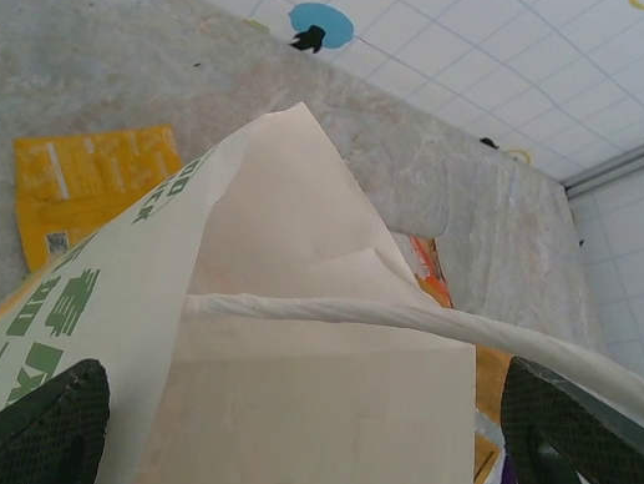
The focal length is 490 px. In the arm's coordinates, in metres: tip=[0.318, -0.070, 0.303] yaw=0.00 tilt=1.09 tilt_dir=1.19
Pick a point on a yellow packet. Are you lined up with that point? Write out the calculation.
Yellow packet: pixel (80, 181)
Spot straight below the gripper: (40, 445)
Offset right in the image ≈ -0.015 m, ignoring height (the point only appears right of the landing spot because of the viewpoint)
Offset up in the image ≈ 0.180 m
Image right, in the arm's axes = (cos(yaw), sin(yaw)) = (cos(0.00), sin(0.00)) = (1.000, 0.000)
Image up, in the arm's axes = (-sin(yaw), cos(yaw)) = (0.000, 1.000)
Move = offset right × image right + offset up × image up = -0.015 × (1.000, 0.000) + 0.180 × (0.000, 1.000) = (-0.015, 0.180) m
Target = tip + move = (0.318, -0.070) + (-0.015, 0.180) = (0.303, 0.110) m
Length of the move = √((-0.015)² + 0.180²) = 0.181 m
Lined up (within 0.02 m)? 0.181 ≥ 0.02, so no
